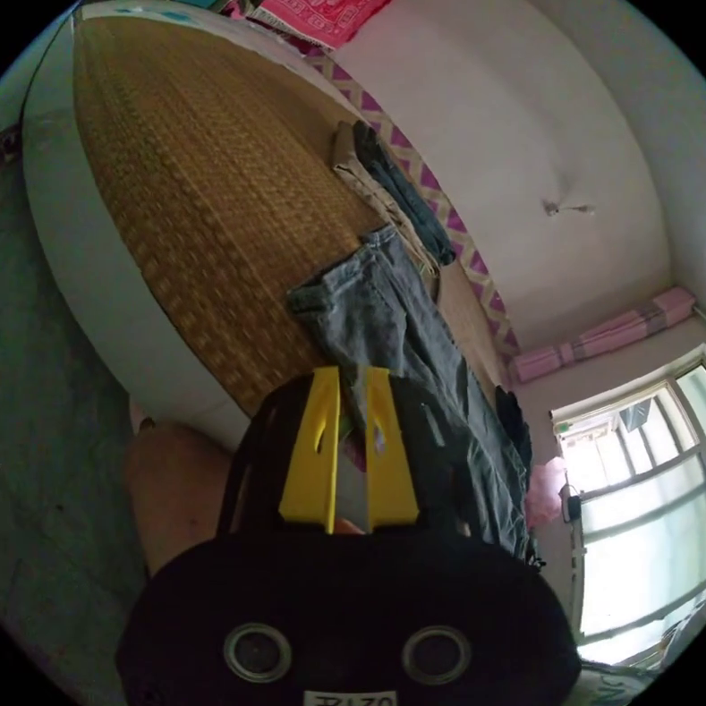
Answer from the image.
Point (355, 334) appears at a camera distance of 29.9 centimeters.
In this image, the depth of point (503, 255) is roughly 198.3 centimeters.
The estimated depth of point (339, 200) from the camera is 40.2 centimeters.
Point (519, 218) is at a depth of 175.9 centimeters.
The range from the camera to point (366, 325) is 32.1 centimeters.
